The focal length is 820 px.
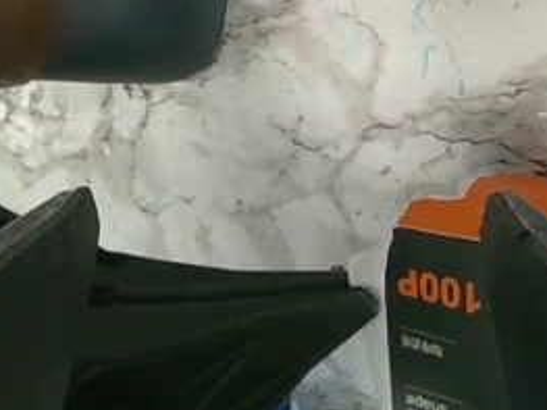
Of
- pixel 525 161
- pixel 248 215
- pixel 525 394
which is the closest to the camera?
pixel 525 394

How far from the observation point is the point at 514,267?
124 millimetres

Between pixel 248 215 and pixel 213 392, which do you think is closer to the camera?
pixel 213 392

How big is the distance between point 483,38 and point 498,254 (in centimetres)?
11.8

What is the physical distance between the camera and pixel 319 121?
0.301 meters

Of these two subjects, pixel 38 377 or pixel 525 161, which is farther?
pixel 525 161

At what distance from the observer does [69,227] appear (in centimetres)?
13.8

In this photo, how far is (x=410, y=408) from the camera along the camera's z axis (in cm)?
21.7

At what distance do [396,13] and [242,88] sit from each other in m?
0.091

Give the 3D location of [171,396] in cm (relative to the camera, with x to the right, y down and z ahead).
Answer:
(-2.9, 5.4, 24.2)

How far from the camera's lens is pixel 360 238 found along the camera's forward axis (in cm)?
30.1

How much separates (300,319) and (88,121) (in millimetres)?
239

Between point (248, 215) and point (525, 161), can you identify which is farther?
point (248, 215)

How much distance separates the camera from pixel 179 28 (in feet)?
1.036

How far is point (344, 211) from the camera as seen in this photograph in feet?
0.998

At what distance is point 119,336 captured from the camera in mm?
221

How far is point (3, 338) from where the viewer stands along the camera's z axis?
0.364ft

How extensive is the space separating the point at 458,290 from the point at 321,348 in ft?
0.232

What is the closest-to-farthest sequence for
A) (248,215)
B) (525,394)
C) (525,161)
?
(525,394)
(525,161)
(248,215)

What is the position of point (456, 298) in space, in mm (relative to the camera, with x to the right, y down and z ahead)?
(44, 22, 198)

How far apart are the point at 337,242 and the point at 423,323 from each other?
0.106 metres

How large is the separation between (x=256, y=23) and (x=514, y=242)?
0.210 metres

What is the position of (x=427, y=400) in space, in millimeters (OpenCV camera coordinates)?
(39, 49, 213)
